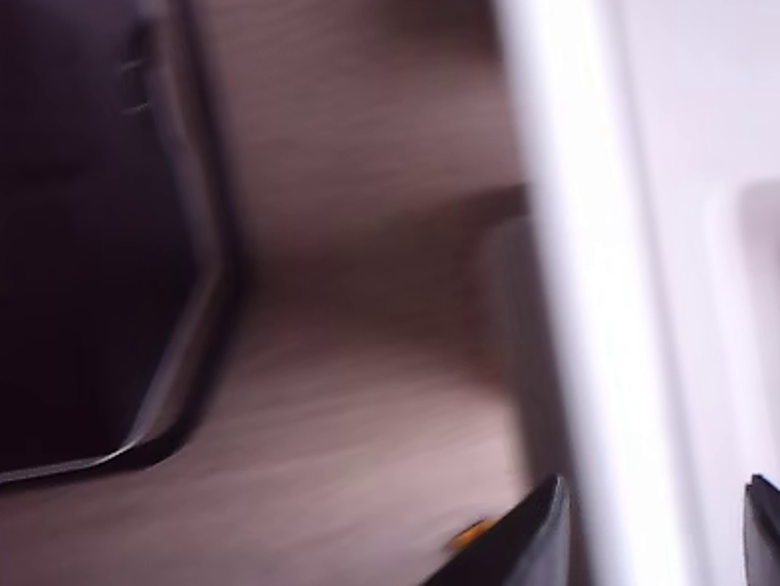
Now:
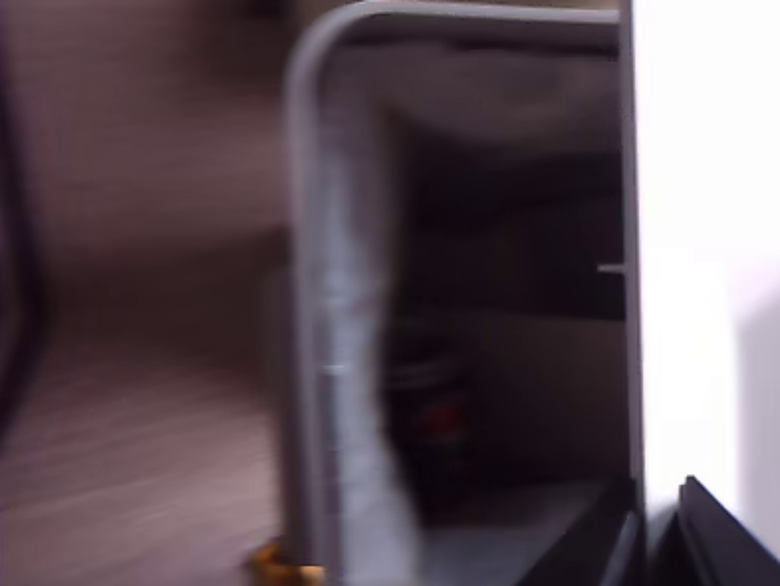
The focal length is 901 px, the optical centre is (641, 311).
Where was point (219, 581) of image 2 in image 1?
[423, 560]
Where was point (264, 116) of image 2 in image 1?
[462, 73]
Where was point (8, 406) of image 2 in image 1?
[213, 373]
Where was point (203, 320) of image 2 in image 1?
[398, 286]
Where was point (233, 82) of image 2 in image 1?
[423, 34]
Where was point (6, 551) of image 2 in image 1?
[213, 521]
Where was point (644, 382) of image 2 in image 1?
moved
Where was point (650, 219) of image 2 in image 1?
moved
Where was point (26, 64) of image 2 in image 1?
[223, 23]
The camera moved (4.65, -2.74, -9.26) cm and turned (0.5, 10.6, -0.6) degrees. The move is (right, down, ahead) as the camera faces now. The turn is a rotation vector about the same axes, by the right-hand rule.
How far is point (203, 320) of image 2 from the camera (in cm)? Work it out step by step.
Match in image 1: (398, 286)
Lens distortion: small
Without the rotation = (398, 286) rotated by (-0.5, -10.6, 0.6) degrees = (208, 289)
Shift in y = 289 - 320 = -31 px
Pixels from centre = 289 - 311 = -22 px
Depth = (focal length * move down - pixels from centre * move ahead) / shift = (901 * (-2.74) - (-22) * (-9.26)) / (-31) = (-2468.74 - 203.72) / (-31) = -2672.46 / (-31) = 86.2 cm
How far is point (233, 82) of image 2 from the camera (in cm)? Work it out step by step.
Match in image 1: (423, 34)
Lens distortion: small
Without the rotation = (423, 34) rotated by (-0.5, -10.6, 0.6) degrees = (240, 22)
Shift in y = 22 - 82 = -60 px
Pixels from centre = 22 - 311 = -289 px
Depth = (focal length * move down - pixels from centre * move ahead) / shift = (901 * (-2.74) - (-289) * (-9.26)) / (-60) = (-2468.74 - 2676.14) / (-60) = -5144.88 / (-60) = 85.7 cm
